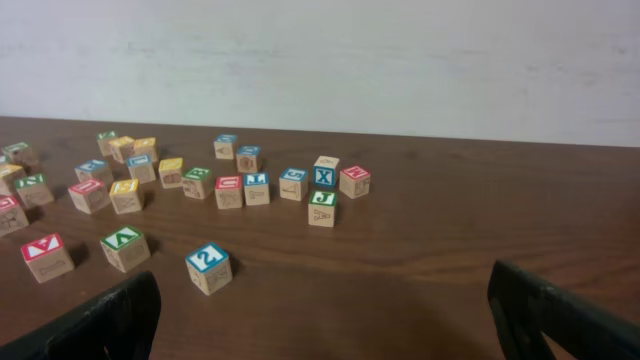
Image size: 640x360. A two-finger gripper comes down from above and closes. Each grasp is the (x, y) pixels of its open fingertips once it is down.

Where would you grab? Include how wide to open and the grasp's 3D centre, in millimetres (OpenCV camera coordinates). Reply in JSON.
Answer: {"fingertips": [[302, 212], [345, 217]], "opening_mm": 52, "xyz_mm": [8, 43, 387]}

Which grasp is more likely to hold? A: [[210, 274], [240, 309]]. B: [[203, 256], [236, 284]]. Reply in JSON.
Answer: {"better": "B", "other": "finger_hits_object"}

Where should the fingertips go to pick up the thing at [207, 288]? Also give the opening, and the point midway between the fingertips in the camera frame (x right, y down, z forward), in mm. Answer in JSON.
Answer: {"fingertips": [[180, 299], [228, 250]], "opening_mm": 67, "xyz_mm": [-105, 90, 309]}

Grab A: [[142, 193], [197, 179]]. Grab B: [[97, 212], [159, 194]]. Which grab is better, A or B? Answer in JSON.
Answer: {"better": "B", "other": "finger_hits_object"}

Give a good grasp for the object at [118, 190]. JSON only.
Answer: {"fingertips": [[107, 205], [152, 198]]}

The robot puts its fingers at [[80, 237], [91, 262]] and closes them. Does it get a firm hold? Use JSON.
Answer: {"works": false, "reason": "slips"}

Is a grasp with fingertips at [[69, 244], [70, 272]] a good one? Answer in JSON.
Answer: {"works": true}

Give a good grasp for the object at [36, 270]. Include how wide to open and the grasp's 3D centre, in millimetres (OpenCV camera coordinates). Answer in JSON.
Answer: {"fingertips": [[20, 277], [82, 251]], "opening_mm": 50, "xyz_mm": [-260, 84, 317]}

